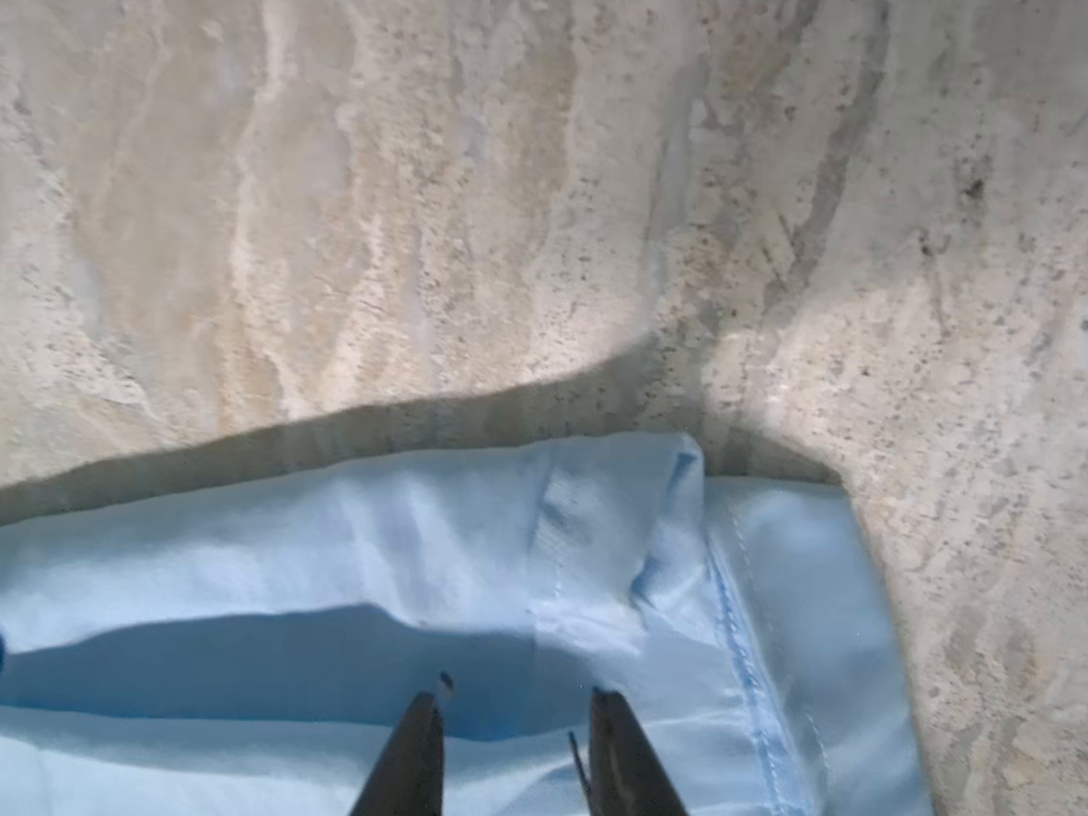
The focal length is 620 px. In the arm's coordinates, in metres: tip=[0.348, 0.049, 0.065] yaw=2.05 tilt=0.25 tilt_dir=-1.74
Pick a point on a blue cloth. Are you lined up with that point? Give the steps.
Blue cloth: at (50, 722)
Going straight down, the gripper lands at: (541, 575)
Offset right in the image ≈ -0.127 m
Offset up in the image ≈ -0.053 m
Image right, in the arm's axes = (cos(yaw), sin(yaw)) = (cos(2.05), sin(2.05)) = (-0.461, 0.887)
Image up, in the arm's axes = (-sin(yaw), cos(yaw)) = (-0.887, -0.461)
Move = offset right × image right + offset up × image up = -0.127 × (-0.461, 0.887) + (-0.053) × (-0.887, -0.461) = (0.106, -0.088) m
Target = tip + move = (0.348, 0.049) + (0.106, -0.088) = (0.454, -0.039) m
Distance to move = √(0.106² + (-0.088)²) = 0.138 m
Lined up (within 0.02 m)? 0.138 ≥ 0.02, so no
